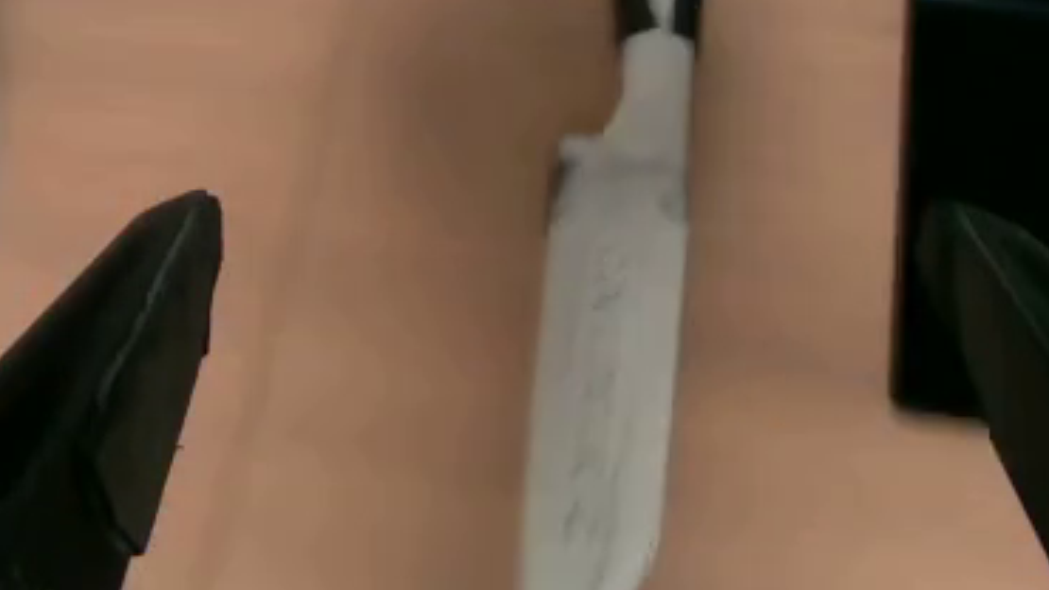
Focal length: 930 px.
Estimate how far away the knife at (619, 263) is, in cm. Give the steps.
Actual size ≈ 4.4 cm
Opposite edges: (549, 257), (684, 269)
Size in pixels = √((684 − 549)² + (269 − 257)²) = 136 px
Depth = focal length × actual size ÷ size in pixels = 930 × 4.4 ÷ 136 = 30.1 cm
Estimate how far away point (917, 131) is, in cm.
31.8
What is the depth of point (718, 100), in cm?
32.6
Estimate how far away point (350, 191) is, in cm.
32.0
